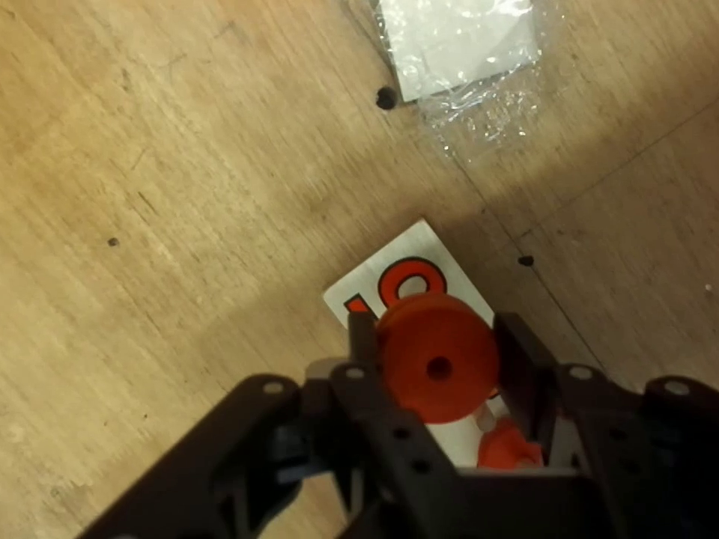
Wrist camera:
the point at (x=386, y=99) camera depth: 22.5 centimeters
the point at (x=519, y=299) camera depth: 24.1 centimeters
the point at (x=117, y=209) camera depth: 23.5 centimeters
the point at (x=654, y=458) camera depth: 9.2 centimeters
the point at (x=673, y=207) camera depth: 23.3 centimeters
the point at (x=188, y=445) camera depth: 9.8 centimeters
